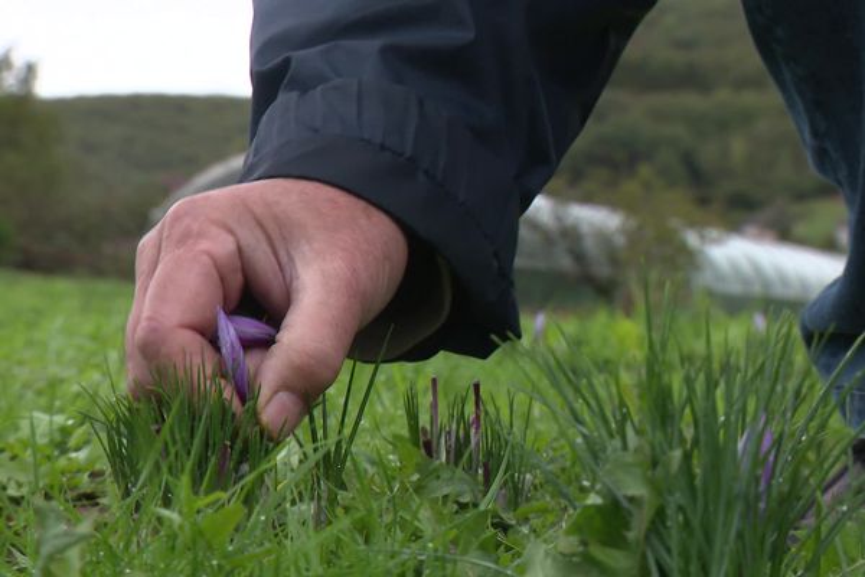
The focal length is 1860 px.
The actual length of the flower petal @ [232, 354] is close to 3.7 cm.
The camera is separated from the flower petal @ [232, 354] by 69.4 cm.
